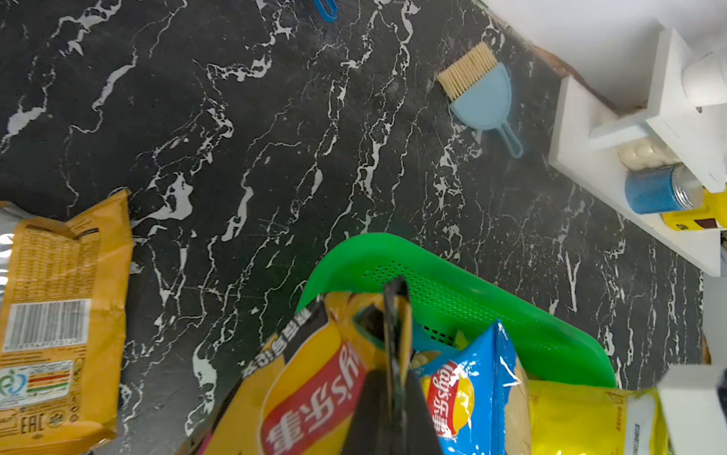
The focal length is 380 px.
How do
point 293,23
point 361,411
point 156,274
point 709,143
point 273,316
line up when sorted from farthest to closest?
1. point 709,143
2. point 293,23
3. point 273,316
4. point 156,274
5. point 361,411

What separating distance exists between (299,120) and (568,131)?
41.6 centimetres

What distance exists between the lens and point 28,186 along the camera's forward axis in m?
0.32

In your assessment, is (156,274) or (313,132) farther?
(313,132)

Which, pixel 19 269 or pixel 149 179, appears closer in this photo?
pixel 19 269

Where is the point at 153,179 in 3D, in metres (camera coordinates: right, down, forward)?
(-0.182, -0.042, 0.347)

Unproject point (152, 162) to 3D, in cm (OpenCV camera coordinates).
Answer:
(-18.4, -5.6, 34.7)

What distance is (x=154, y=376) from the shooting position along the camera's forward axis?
0.34 metres

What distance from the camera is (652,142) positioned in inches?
21.21

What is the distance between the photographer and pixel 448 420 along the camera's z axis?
23.0 centimetres

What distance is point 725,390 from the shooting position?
0.15 meters

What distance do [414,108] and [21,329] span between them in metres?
0.40

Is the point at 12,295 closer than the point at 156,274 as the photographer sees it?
Yes

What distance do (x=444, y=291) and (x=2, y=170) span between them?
14.46 inches

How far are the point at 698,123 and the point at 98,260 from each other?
65.2cm

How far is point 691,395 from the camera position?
0.16 meters

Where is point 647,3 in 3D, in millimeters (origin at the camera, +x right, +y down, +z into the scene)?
(388, -286, 455)

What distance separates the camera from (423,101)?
0.47 meters

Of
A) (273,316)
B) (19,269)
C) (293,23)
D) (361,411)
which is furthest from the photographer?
(293,23)

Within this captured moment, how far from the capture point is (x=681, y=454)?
6.52 inches

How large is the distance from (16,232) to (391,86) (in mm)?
356

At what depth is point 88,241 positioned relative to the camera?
29.7 cm

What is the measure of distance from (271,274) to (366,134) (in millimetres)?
174
